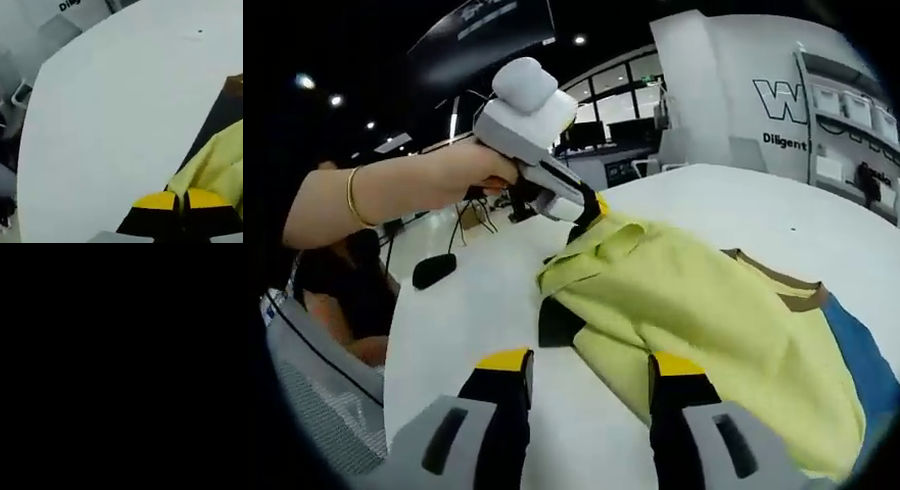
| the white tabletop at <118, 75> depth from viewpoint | 337 millimetres |
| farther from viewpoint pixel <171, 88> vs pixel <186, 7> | Pixel <186, 7> |
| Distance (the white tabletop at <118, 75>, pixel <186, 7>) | 311 millimetres |
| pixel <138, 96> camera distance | 268 millimetres |
